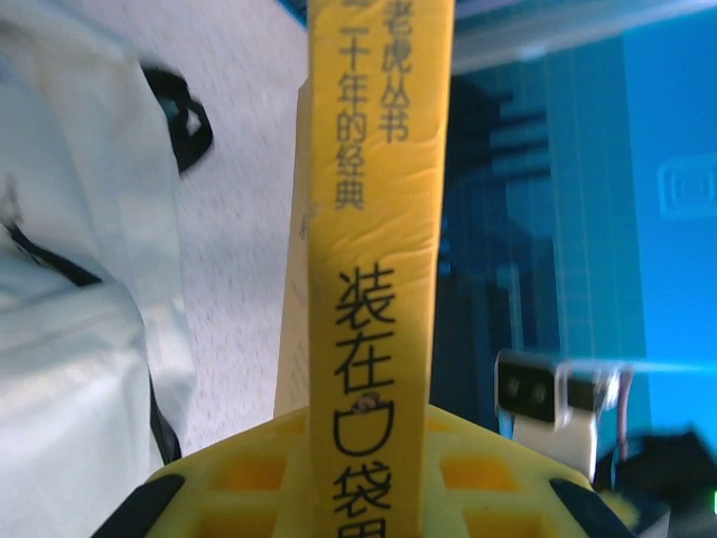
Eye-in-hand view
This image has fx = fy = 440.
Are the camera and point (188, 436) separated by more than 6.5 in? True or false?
True.
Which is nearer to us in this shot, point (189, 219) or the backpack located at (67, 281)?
backpack located at (67, 281)
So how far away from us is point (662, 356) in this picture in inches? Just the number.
23.6
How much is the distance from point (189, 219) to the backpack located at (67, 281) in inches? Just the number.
6.4
